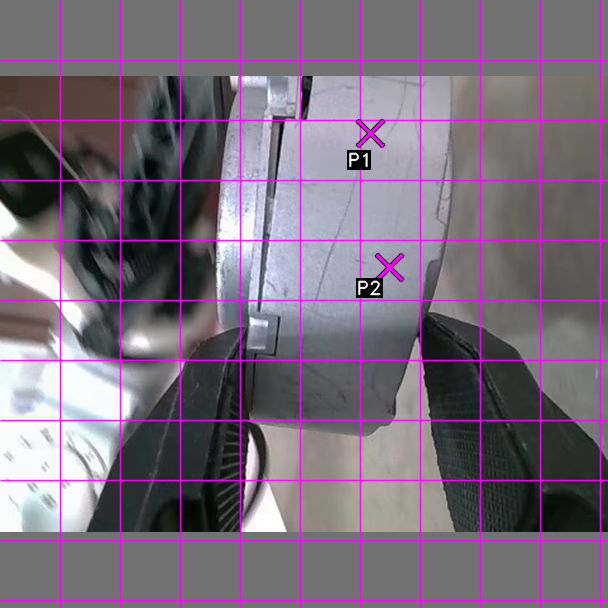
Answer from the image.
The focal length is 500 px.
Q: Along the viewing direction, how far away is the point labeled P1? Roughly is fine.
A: 85 millimeters
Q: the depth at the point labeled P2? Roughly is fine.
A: 86 millimeters
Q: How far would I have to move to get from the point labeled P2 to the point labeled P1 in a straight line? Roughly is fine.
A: 23 millimeters
